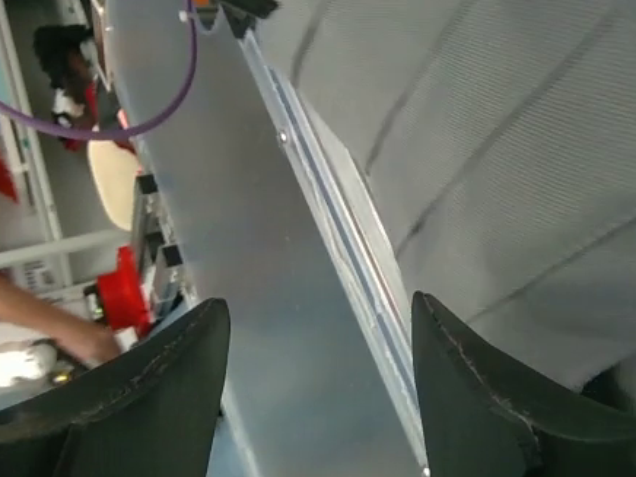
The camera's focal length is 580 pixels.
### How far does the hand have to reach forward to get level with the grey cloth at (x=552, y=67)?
about 5.8 centimeters

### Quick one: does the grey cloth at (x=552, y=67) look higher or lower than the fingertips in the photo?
higher

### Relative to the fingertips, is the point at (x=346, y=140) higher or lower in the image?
higher

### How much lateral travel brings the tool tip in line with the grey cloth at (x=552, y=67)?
6.5 centimeters right

